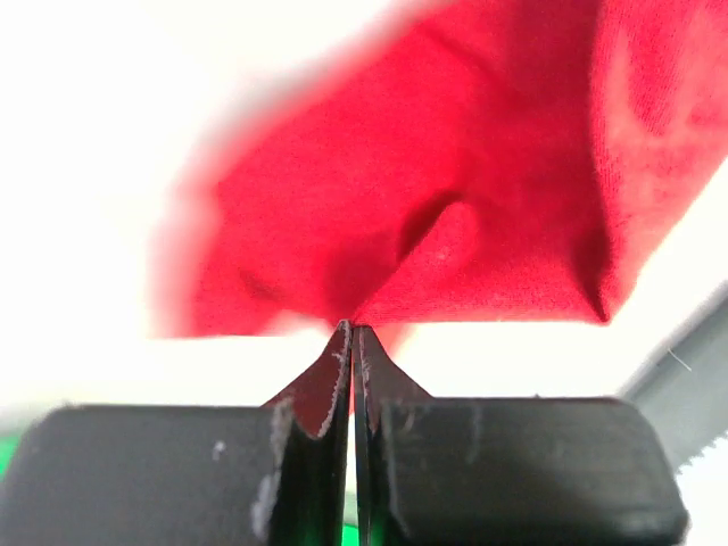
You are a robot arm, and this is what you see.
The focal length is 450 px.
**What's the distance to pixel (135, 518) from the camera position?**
approximately 29 mm

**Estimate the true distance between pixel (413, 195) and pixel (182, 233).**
approximately 119 mm

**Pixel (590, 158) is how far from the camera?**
approximately 206 mm

